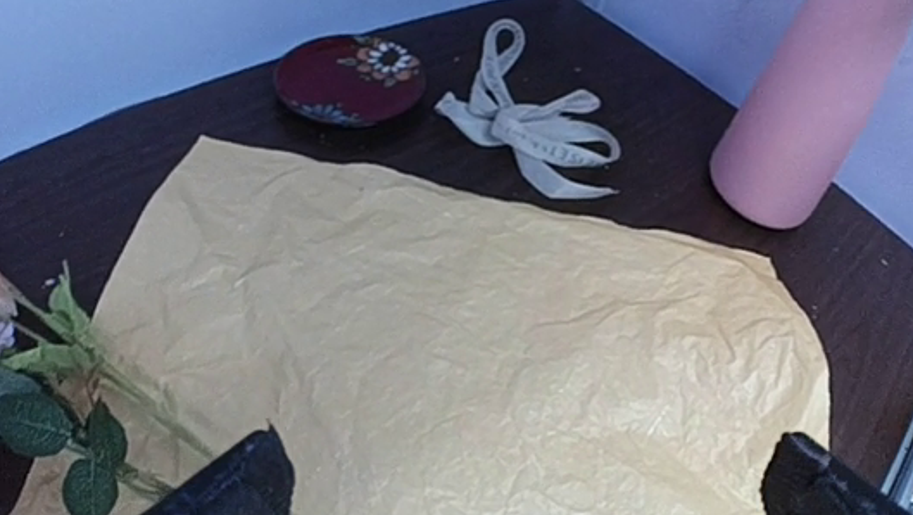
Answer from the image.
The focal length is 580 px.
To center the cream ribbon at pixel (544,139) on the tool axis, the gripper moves 0.6 inches to the right and 4.0 inches down.
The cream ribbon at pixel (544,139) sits 17.5 inches from the gripper's fingertips.
